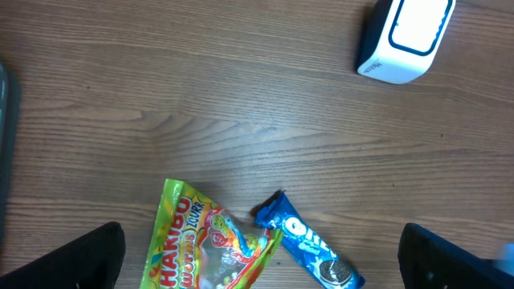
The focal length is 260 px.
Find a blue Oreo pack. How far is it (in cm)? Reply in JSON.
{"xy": [316, 258], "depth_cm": 35.2}
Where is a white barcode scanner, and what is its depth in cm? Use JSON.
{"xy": [407, 22], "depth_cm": 34.4}
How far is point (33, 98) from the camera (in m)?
0.33
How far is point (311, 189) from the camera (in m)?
0.39
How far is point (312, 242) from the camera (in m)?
0.35
